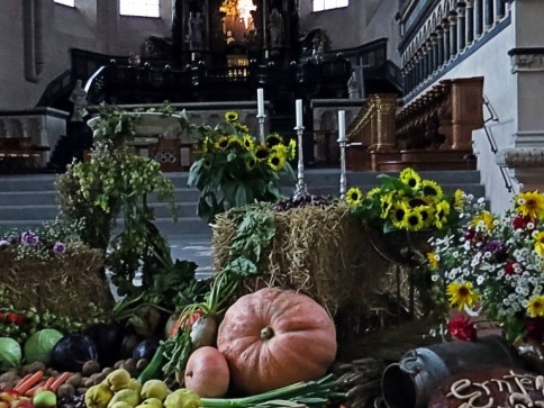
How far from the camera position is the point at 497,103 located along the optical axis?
338 inches

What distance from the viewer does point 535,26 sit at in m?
7.75

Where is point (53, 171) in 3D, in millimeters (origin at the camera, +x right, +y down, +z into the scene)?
(-4712, -702, 17446)

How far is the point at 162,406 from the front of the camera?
10.6ft

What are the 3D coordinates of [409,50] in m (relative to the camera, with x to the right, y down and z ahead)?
(2.92, -3.27, 17.55)

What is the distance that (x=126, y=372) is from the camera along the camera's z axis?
354 centimetres

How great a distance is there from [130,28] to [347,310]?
26.7 m

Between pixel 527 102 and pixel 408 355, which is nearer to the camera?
pixel 408 355

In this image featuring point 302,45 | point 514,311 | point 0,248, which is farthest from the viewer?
point 302,45

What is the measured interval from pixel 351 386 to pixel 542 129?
497 cm

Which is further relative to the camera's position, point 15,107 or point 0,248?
point 15,107

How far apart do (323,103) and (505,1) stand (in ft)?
34.2

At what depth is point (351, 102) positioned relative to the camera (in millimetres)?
18299

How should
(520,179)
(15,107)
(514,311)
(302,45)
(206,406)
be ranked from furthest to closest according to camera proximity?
(302,45) > (15,107) > (520,179) > (206,406) > (514,311)

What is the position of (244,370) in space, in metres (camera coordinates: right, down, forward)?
(-0.12, 0.73, 3.62)

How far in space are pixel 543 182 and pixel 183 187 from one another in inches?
174

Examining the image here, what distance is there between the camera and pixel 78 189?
477 centimetres

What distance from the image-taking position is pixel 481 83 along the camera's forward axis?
922cm

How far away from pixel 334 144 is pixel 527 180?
10.8 m

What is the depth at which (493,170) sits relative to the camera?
8.72m

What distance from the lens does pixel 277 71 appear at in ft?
84.4

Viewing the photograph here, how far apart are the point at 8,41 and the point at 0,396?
21825 millimetres

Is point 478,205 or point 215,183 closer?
point 478,205
